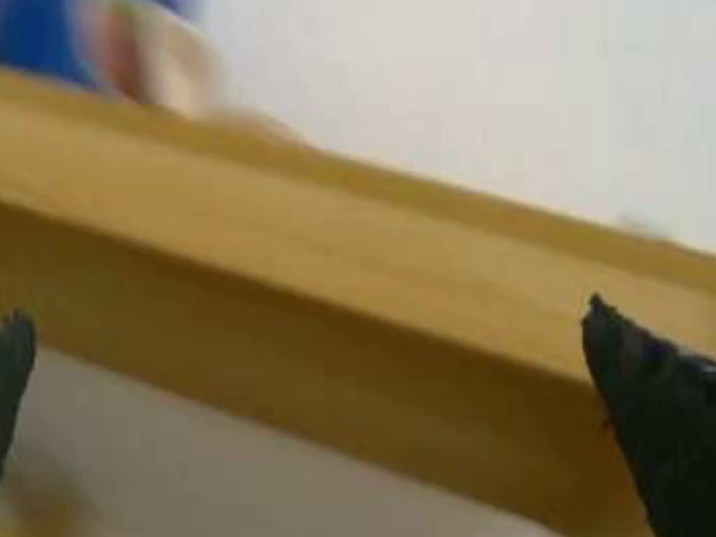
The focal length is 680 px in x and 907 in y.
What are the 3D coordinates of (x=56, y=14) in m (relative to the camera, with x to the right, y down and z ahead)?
(-0.372, -0.235, 0.808)

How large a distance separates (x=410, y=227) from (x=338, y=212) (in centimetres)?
6.3

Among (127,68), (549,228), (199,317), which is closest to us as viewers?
(549,228)

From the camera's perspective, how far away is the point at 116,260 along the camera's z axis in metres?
1.027

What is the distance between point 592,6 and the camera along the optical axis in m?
1.118

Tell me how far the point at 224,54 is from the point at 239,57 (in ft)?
0.088

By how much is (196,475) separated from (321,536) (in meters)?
0.219

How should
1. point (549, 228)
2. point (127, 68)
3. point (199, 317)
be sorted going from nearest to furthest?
point (549, 228) → point (127, 68) → point (199, 317)

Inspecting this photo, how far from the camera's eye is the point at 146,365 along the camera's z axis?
101.2 centimetres

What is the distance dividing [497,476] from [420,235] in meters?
0.453

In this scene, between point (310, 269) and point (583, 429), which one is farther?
point (583, 429)

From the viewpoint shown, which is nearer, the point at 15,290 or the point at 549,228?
the point at 549,228

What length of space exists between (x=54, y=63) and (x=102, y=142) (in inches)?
8.86

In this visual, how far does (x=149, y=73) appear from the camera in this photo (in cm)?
85.2

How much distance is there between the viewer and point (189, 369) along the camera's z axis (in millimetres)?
1009

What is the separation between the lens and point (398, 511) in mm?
1049

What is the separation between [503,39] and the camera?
113.1cm

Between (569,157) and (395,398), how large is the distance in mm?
392

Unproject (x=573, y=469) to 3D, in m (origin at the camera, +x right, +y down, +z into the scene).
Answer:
(0.285, 0.205, 0.950)

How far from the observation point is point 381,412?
3.210 ft

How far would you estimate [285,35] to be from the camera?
1178 mm

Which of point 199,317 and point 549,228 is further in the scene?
point 199,317

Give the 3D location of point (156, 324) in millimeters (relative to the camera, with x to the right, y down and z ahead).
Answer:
(-314, 65, 1019)
